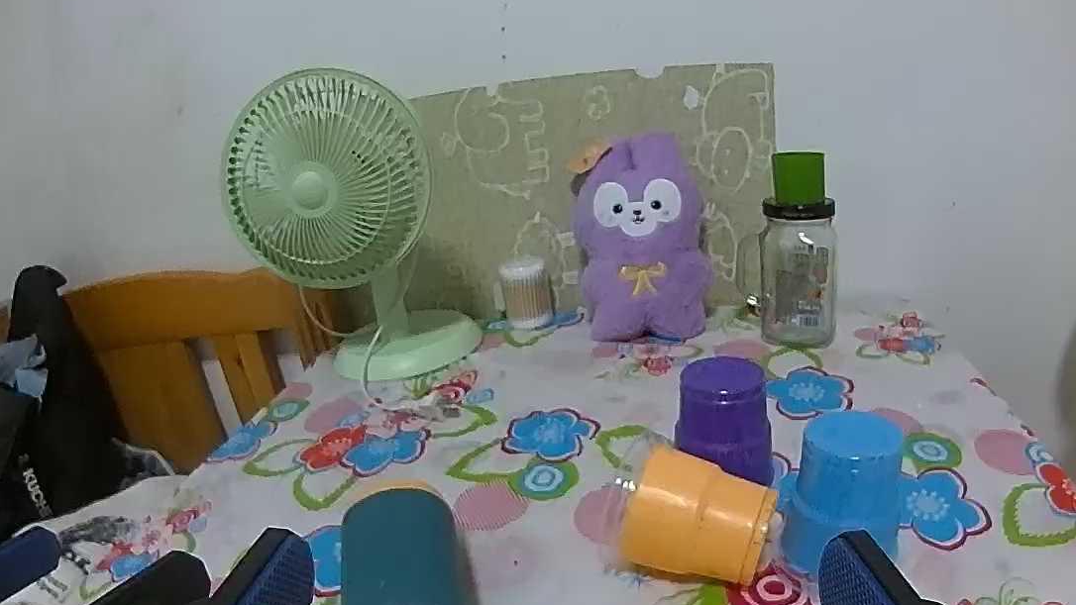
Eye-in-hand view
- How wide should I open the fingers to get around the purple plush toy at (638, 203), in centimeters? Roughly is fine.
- 13 centimeters.
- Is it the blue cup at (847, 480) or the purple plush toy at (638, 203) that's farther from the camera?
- The purple plush toy.
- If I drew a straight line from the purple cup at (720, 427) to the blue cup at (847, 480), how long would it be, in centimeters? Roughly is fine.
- 10 centimeters.
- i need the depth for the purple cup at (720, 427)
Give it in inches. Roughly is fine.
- 14 inches.
